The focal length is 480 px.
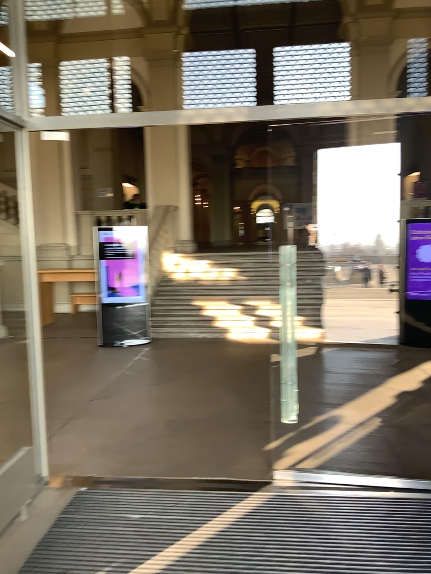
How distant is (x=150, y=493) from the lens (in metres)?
2.96

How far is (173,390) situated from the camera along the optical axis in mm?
4980

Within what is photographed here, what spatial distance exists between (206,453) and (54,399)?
6.27 ft

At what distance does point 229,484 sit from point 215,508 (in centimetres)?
29

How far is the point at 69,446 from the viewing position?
3.63m

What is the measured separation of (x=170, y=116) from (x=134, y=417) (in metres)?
2.59

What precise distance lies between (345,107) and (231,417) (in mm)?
2706

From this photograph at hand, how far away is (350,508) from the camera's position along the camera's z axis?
2744 millimetres

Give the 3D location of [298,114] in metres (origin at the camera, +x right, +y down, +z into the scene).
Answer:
(0.48, -0.95, 2.73)

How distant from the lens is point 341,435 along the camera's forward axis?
12.3 ft

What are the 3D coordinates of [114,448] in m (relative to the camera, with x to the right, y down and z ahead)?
(-0.75, 1.27, 3.60)

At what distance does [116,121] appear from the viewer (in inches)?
117

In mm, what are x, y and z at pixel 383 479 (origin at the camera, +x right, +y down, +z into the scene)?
(1071, 1262, 3020)

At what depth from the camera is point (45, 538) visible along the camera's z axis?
2.54m

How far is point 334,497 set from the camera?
286 cm

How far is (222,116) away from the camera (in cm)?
294

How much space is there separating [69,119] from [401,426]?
3.39 m
